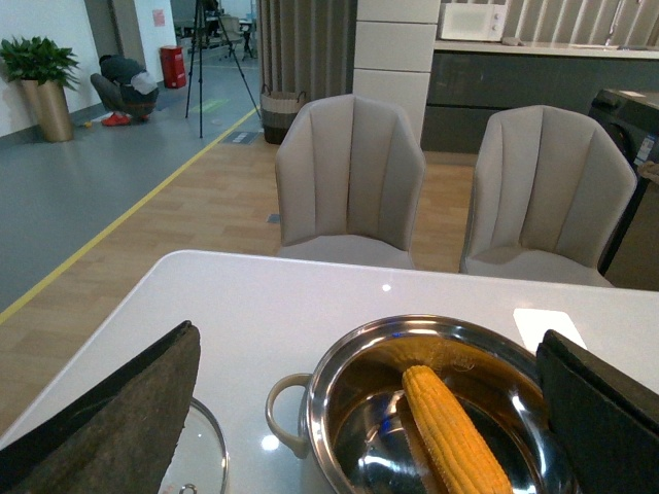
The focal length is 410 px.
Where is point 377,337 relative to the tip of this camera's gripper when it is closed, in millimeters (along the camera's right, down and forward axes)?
(41, 65, 319)

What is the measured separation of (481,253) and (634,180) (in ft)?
1.588

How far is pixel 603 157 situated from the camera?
124.1 centimetres

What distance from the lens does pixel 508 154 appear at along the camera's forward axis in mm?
1287

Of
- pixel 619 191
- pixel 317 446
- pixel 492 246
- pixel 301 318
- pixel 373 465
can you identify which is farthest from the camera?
pixel 492 246

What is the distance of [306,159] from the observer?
1.351 metres

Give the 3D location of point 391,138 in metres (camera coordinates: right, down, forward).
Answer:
(0.203, -0.365, 1.312)

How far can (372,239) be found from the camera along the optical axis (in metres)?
1.478

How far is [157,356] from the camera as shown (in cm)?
8.3

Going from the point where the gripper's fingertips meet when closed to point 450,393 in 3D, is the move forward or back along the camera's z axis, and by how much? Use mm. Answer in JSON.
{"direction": "forward", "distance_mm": 314}

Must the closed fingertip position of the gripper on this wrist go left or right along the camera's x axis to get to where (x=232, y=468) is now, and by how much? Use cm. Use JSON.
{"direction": "left", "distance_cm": 11.3}

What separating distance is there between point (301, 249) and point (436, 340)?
100.6cm

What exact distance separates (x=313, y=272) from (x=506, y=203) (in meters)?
0.855

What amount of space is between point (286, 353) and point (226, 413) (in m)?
0.127

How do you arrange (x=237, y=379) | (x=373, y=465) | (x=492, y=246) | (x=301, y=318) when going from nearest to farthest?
(x=373, y=465), (x=237, y=379), (x=301, y=318), (x=492, y=246)

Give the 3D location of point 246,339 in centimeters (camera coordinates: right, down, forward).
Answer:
(-12.4, 13.1, 62.5)

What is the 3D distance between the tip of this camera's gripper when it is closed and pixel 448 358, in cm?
37.1

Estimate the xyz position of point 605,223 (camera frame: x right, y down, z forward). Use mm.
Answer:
(870, -90, 1275)

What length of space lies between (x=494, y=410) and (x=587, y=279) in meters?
1.091

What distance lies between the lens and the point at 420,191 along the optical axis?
1.306 m

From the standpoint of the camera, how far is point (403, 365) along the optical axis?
44.2cm

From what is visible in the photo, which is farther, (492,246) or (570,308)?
(492,246)

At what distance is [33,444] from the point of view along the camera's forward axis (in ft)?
0.202

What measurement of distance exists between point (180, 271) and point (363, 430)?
0.490 meters

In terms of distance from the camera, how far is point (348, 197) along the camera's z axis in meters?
1.455

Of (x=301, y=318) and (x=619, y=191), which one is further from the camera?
(x=619, y=191)

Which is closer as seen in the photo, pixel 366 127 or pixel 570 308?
pixel 570 308
